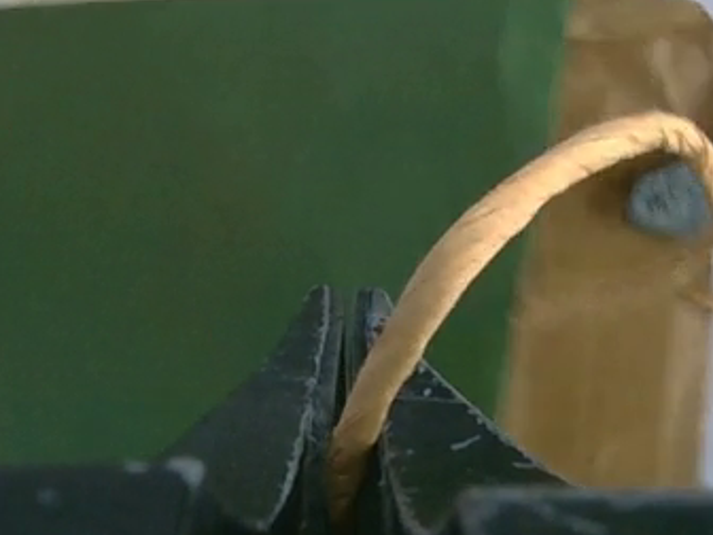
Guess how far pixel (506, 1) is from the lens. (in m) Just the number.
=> 0.165
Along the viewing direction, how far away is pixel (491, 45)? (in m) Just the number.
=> 0.166
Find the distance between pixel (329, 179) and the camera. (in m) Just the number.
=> 0.179
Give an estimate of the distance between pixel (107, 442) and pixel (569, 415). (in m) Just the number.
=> 0.101
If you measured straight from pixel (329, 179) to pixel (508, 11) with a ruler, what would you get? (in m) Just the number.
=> 0.046
